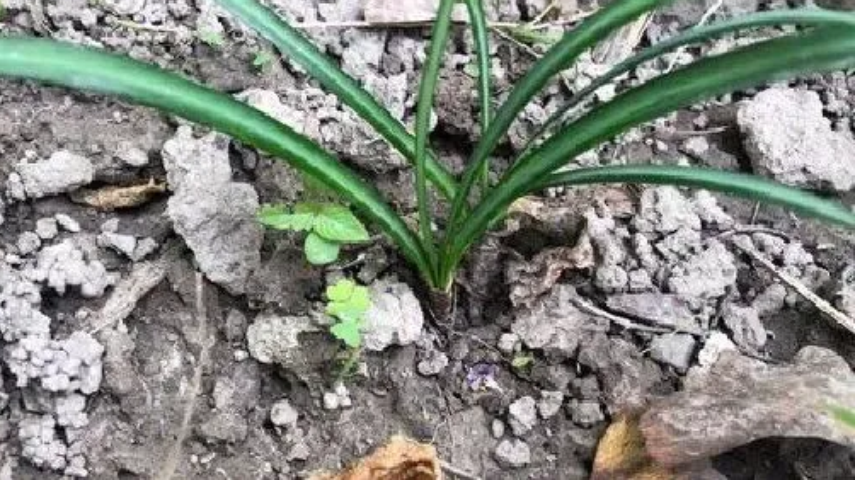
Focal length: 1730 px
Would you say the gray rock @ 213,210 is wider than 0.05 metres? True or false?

False

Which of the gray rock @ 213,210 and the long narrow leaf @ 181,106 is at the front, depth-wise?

The long narrow leaf is nearer the lens.

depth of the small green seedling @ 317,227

0.530 metres or so.

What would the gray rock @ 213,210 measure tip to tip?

My estimate is 0.055 metres.

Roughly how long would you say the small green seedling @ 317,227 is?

It measures roughly 0.034 metres.

